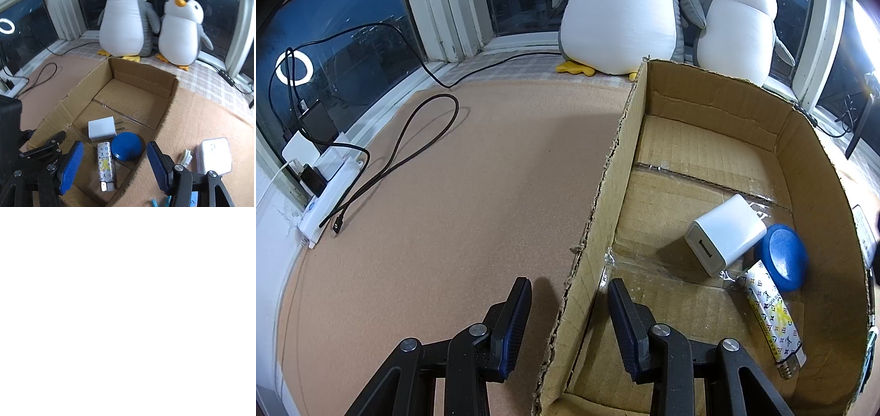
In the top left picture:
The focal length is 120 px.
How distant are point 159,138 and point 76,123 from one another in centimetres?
17.0

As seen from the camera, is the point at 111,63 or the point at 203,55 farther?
the point at 203,55

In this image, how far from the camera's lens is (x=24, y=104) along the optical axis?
0.297m

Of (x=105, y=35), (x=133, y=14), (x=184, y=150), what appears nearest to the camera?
(x=184, y=150)

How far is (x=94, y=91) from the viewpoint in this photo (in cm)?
27.3

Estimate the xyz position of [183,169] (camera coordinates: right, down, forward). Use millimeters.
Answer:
(40, 44, 70)

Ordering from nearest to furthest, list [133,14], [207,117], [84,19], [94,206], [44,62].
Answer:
[94,206] → [207,117] → [133,14] → [44,62] → [84,19]

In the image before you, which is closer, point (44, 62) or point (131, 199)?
point (131, 199)

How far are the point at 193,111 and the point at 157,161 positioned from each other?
203 millimetres

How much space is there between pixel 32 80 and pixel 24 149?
0.929 ft

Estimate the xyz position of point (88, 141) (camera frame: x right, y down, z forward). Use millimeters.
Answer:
(-71, 69, 214)

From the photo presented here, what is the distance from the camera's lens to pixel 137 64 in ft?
0.821

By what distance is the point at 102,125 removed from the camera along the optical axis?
0.689 ft

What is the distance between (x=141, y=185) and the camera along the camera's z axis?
0.552 feet

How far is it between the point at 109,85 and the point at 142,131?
14.1cm

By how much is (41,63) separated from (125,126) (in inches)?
19.17

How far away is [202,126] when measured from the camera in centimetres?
22.1

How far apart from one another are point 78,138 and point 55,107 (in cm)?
7.5

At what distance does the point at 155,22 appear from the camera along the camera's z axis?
28.6cm

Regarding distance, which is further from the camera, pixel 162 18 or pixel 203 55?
pixel 203 55

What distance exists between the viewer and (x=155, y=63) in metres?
0.353

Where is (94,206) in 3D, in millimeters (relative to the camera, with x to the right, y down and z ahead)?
(-45, 152, 131)

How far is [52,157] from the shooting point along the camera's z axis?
137mm
